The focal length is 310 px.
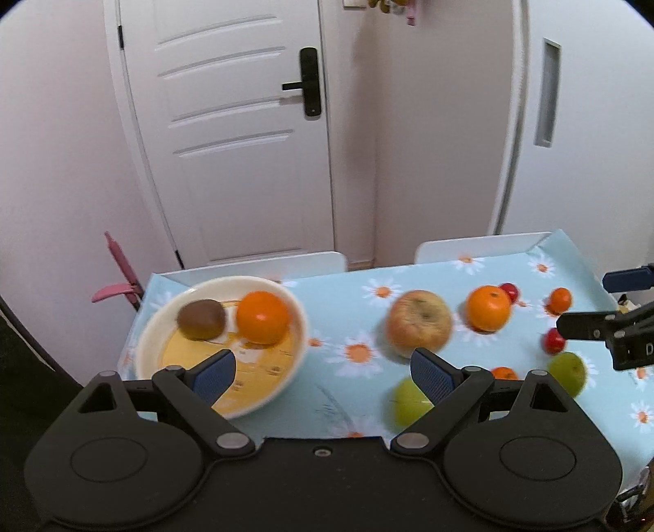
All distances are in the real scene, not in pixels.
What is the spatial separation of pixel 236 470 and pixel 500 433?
0.058 metres

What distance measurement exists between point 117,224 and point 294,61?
887 mm

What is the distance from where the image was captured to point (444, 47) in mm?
460

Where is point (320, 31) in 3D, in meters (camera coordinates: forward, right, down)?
(0.817, -0.013, -0.906)

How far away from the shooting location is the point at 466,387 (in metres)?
0.082

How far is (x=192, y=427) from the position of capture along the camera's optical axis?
6.2 centimetres

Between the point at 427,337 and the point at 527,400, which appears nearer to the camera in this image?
the point at 527,400

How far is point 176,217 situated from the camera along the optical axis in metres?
1.233

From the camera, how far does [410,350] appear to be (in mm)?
284

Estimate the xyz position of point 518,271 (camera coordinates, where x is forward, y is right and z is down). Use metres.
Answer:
(0.410, 0.307, -0.020)

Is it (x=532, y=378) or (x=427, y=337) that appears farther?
(x=427, y=337)

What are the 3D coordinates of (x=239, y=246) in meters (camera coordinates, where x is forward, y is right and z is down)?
(1.381, -0.394, -0.175)

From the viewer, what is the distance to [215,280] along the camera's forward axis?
1.245 ft

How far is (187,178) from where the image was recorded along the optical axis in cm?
112.7

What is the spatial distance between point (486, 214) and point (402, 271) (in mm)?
235

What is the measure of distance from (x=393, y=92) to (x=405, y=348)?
87.4cm

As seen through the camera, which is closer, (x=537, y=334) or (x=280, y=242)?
(x=537, y=334)

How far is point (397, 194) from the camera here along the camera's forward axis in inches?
39.77

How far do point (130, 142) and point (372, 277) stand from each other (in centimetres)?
116.0

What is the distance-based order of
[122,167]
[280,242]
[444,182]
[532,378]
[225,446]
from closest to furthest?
[225,446] → [532,378] → [444,182] → [122,167] → [280,242]

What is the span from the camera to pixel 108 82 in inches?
29.49

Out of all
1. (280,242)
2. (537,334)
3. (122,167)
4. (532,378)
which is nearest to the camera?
(532,378)

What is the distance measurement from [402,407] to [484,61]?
21.25 inches
